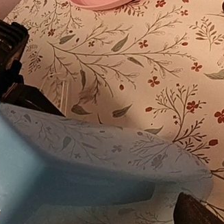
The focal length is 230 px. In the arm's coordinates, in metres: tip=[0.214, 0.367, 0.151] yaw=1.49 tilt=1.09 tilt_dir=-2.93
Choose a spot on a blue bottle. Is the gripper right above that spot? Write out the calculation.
Blue bottle: at (75, 169)
Where the gripper would land: (163, 215)
Gap right in the image ≈ 0.017 m (as if seen from straight overhead; perspective puts the point's pixel left of the landing spot)
Gap up in the image ≈ 0.009 m
Image right, in the arm's axes = (cos(yaw), sin(yaw)) = (cos(1.49), sin(1.49)) = (0.081, 0.997)
Image up, in the arm's axes = (-sin(yaw), cos(yaw)) = (-0.997, 0.081)
Move = gap right × image right + gap up × image up = 0.017 × (0.081, 0.997) + 0.009 × (-0.997, 0.081) = (-0.008, 0.018) m
New position = tip + move = (0.214, 0.367) + (-0.008, 0.018) = (0.206, 0.385) m
Distance to move = √((-0.008)² + 0.018²) = 0.01970 m
Lined up (within 0.02 m)? 0.01970 < 0.02, so yes
